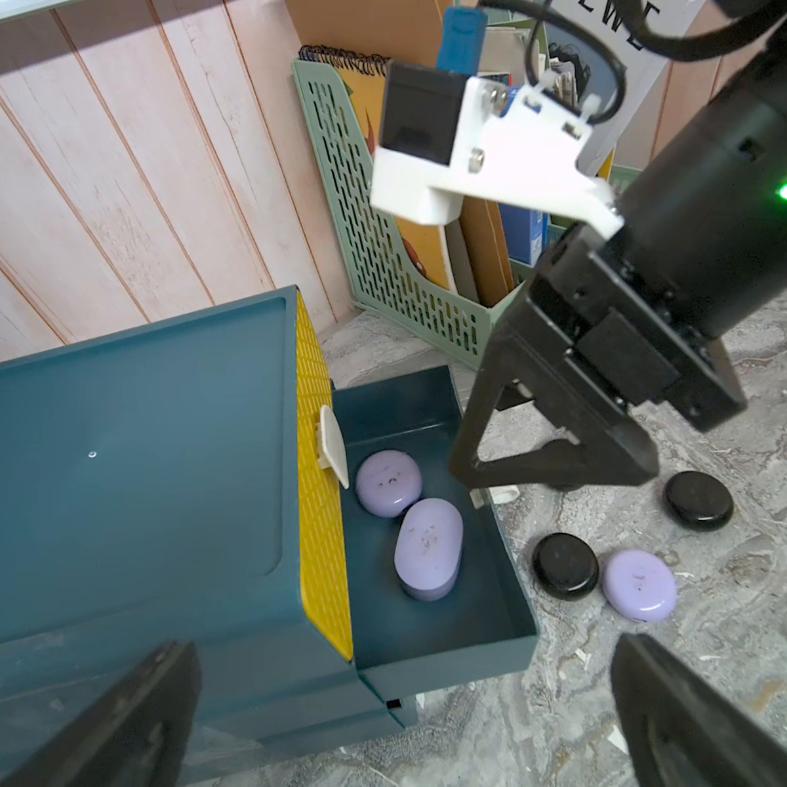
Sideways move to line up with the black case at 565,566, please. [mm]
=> That's 121 mm to the right.
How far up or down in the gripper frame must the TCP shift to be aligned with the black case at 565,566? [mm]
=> You'd move 166 mm down.
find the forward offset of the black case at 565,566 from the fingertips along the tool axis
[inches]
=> Approx. 7.2 in.
